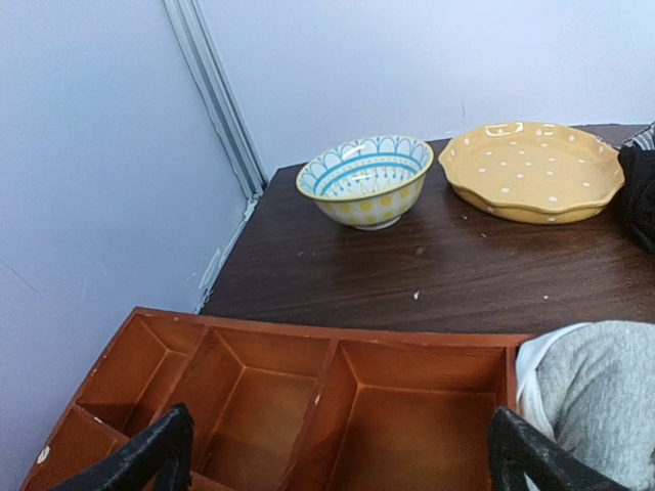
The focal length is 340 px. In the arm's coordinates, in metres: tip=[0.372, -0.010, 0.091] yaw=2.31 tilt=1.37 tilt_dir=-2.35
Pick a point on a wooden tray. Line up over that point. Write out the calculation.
Wooden tray: pixel (405, 394)
Spot straight below the gripper: below the image
Error right in the image ≈ 0.017 m
Error up in the image ≈ 0.053 m
Image right, in the arm's axes = (cos(yaw), sin(yaw)) = (cos(2.31), sin(2.31)) = (-0.674, 0.739)
Image up, in the arm's axes = (-sin(yaw), cos(yaw)) = (-0.739, -0.674)
Move = error right × image right + error up × image up = 0.017 × (-0.674, 0.739) + 0.053 × (-0.739, -0.674) = (-0.051, -0.023) m
Target = tip + move = (0.372, -0.010) + (-0.051, -0.023) = (0.321, -0.033) m
Distance to move = √((-0.051)² + (-0.023)²) = 0.056 m
Lined up before moving (within 0.02 m)? 0.056 ≥ 0.02, so no
